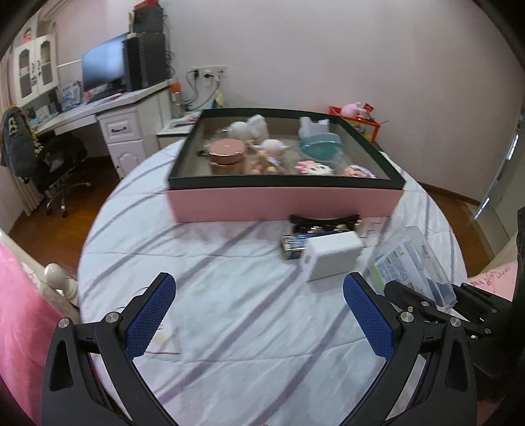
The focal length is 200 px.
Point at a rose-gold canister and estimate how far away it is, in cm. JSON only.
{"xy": [226, 153], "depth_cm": 21.9}
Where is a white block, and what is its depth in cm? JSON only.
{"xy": [328, 255], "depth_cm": 15.5}
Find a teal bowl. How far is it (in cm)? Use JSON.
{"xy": [321, 148], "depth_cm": 28.0}
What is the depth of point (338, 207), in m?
0.220
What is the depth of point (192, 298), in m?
0.154
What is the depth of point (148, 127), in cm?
96.0
